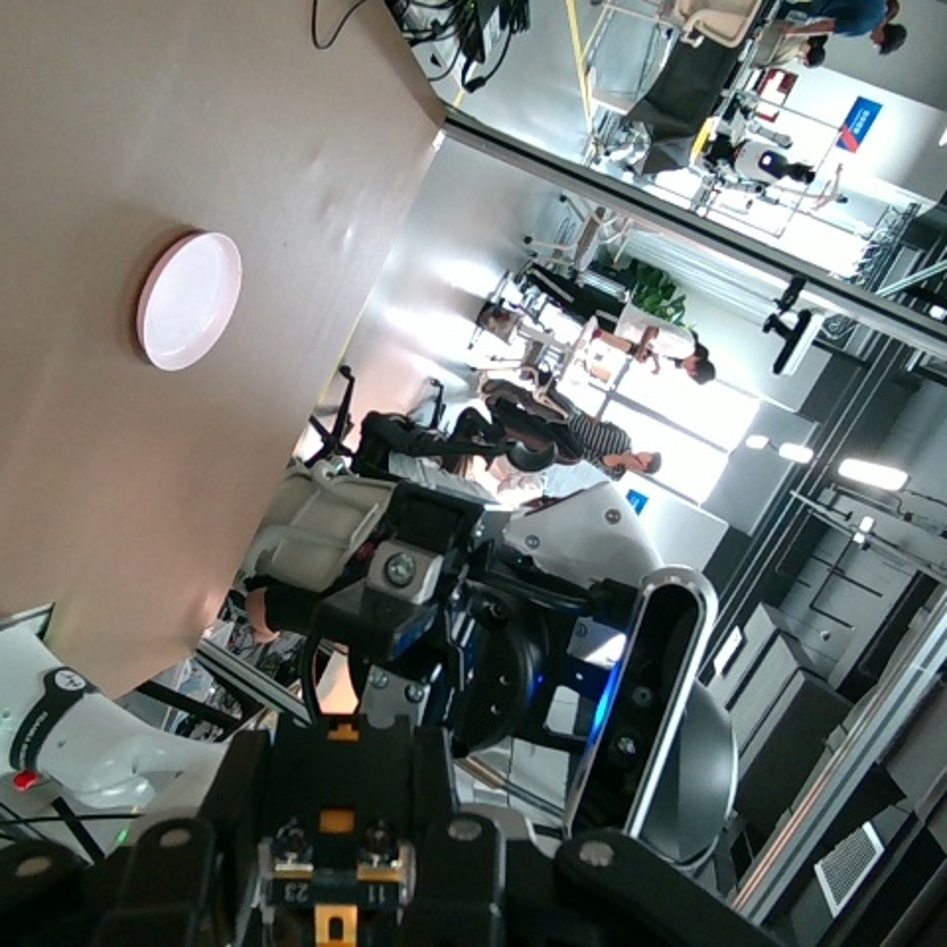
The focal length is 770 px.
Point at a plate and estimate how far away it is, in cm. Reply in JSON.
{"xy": [192, 287], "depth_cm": 94.4}
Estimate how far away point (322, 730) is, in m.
0.156
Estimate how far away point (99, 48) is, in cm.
66.1
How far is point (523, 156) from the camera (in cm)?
132.8
